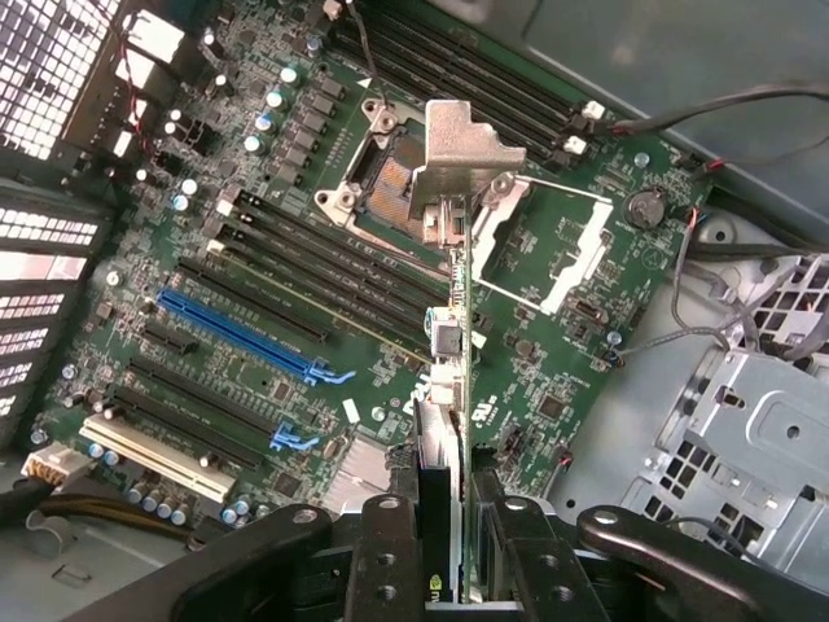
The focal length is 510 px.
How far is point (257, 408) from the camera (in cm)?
28.9
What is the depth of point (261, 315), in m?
0.282
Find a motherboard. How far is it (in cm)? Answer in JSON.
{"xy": [246, 362], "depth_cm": 28.7}
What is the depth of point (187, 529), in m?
0.289
